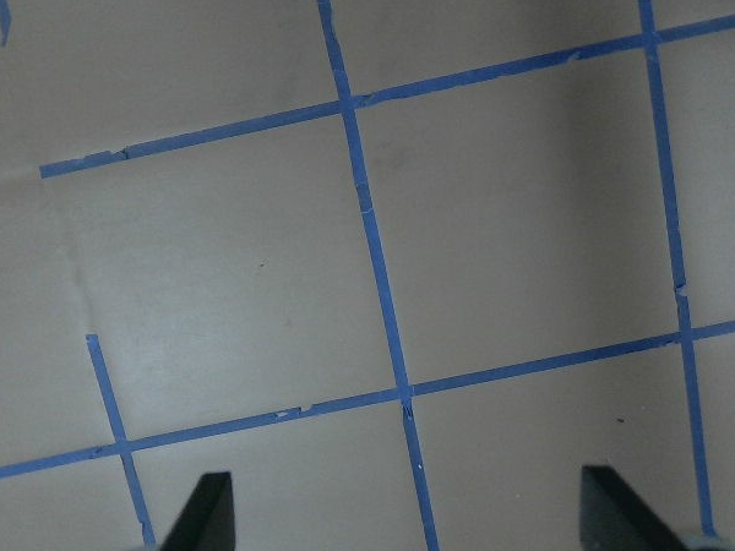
Could you tell me how far apart pixel (216, 342) and pixel (58, 544) really are? Tell me briefly. About 23.9 cm.
Camera distance of pixel (459, 132)? Tell me briefly. Around 44.7 cm.
How far into the scene is pixel (216, 342), counting from the camera? Tell me briefly. About 47.3 cm from the camera.
